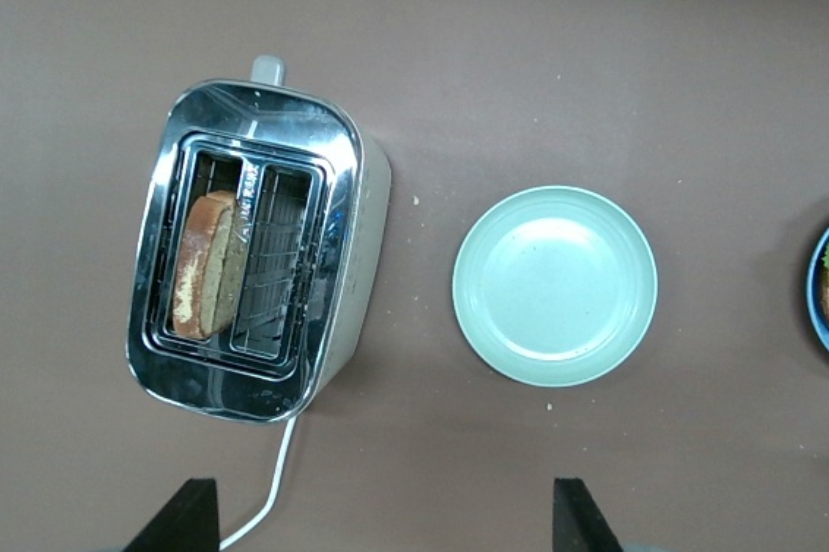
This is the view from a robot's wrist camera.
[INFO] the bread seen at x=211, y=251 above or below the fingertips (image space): above
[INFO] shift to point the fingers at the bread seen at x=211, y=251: left 13.1cm, then up 6.0cm
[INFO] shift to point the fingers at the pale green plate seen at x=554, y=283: right 14.1cm, then up 1.8cm
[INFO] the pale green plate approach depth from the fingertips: 41.3cm
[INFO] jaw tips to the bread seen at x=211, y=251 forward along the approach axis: 21.7cm
